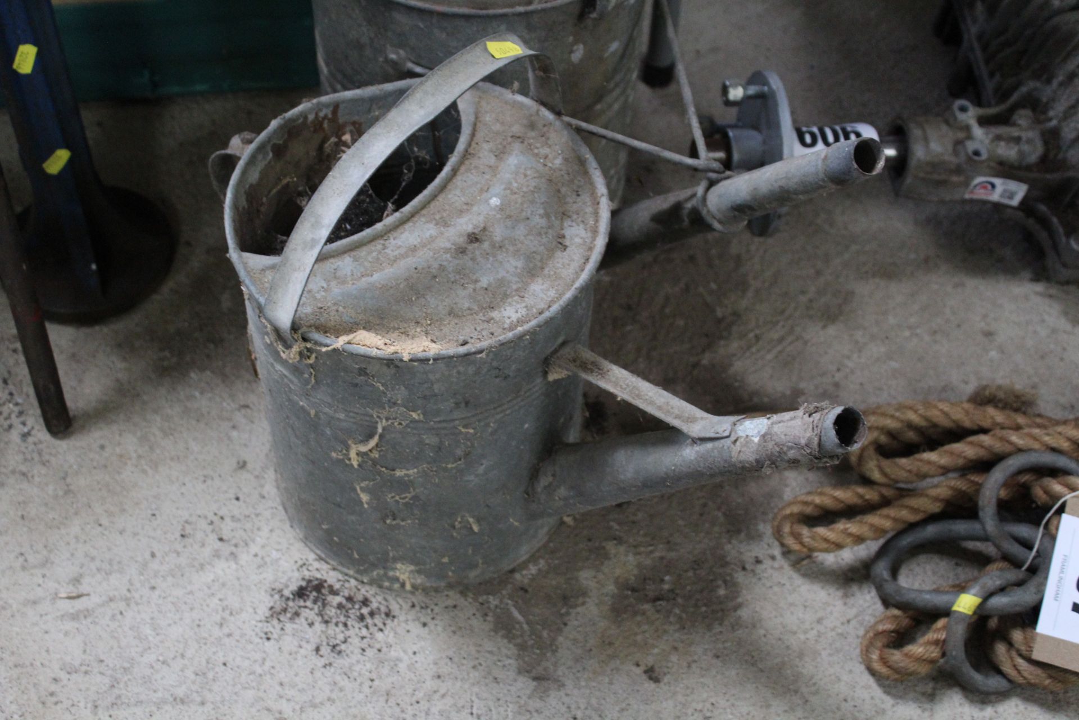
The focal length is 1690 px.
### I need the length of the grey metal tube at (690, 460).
21.3 centimeters

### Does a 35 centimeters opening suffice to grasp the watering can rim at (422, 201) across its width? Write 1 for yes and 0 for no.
1

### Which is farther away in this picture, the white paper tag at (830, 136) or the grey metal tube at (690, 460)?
the white paper tag

